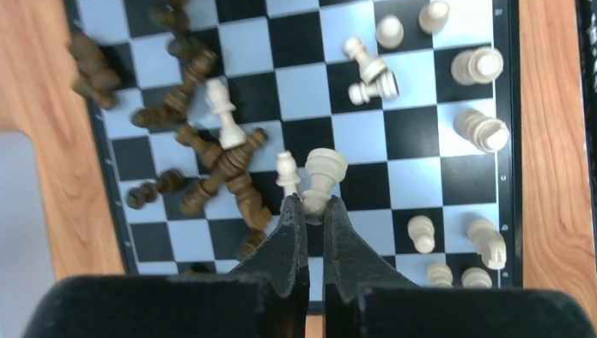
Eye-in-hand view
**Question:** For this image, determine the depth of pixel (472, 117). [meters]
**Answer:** Pixel (472, 117) sits about 0.196 m away.

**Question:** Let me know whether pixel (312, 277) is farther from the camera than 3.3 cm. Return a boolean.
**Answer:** true

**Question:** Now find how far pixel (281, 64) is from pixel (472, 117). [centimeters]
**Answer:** approx 11.6 cm

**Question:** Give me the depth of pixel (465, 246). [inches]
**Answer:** That's 9.0 in.

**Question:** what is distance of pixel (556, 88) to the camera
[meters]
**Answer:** Maybe 0.211 m.

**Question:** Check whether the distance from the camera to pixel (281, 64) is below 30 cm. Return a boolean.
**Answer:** true

